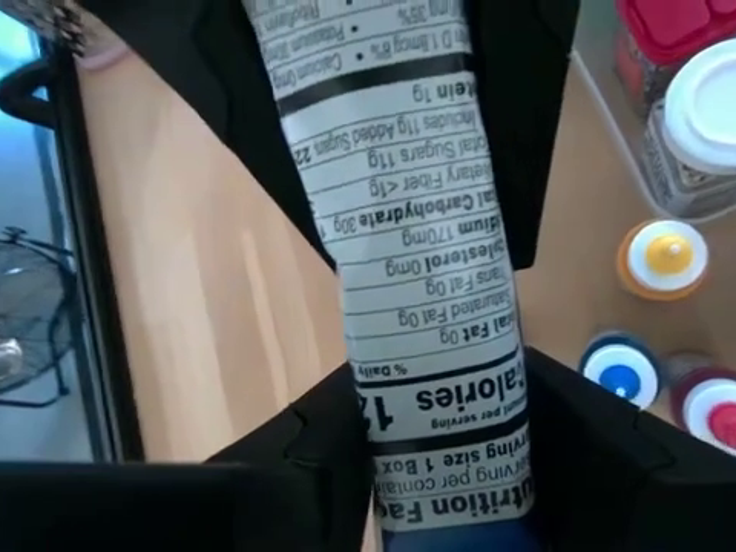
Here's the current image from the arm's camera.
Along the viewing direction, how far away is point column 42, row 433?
It's roughly 182.9 cm from the lens.
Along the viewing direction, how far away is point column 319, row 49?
It's roughly 6.7 cm from the lens.
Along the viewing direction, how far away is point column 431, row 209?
It's roughly 6.6 cm from the lens.
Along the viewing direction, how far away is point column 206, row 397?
It's roughly 40.0 cm from the lens.
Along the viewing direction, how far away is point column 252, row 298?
It's roughly 38.6 cm from the lens.
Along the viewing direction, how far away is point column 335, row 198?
It's roughly 6.9 cm from the lens.
